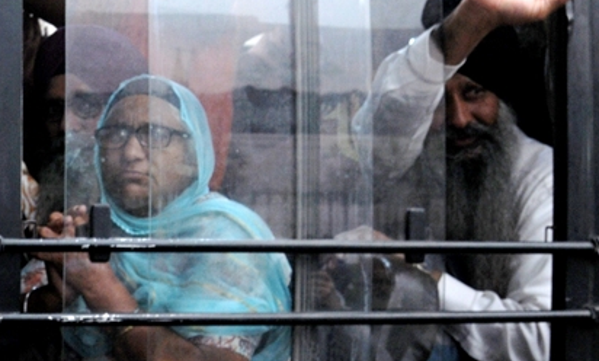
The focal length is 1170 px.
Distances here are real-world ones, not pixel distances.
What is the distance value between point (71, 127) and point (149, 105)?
0.20m

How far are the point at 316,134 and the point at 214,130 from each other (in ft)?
0.86

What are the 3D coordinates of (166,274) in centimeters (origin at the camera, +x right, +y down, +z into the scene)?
(-32, 23, 281)

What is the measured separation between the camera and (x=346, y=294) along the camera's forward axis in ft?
9.73

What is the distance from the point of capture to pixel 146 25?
2.81 meters

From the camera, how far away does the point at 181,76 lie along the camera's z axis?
2829 mm

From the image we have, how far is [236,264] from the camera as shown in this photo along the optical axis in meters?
2.86

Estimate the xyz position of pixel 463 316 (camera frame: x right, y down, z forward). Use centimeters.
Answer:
(39, 33, 291)

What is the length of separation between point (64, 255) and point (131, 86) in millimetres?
432

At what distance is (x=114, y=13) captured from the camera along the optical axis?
279cm

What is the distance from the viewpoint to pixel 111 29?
278 cm

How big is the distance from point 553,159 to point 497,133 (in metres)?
0.17

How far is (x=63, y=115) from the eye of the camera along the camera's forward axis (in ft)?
8.99

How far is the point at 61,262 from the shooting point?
2.73 metres

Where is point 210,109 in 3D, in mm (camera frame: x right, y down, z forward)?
(-218, -172, 2856)

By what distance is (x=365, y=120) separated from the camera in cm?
297

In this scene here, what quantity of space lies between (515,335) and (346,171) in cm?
63

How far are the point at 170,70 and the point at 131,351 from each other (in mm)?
681
